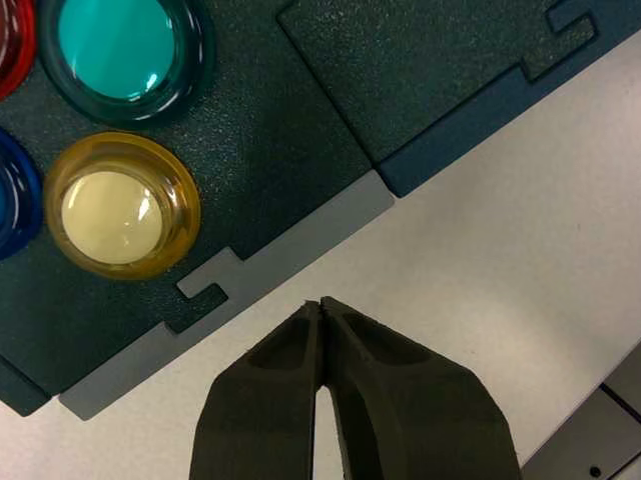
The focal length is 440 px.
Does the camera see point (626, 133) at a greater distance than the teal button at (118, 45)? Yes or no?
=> Yes
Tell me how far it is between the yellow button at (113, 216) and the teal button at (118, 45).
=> 3.2 cm
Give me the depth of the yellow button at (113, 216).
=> 8.5 cm
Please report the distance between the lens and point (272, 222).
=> 9.9 cm
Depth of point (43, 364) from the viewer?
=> 10.2 cm
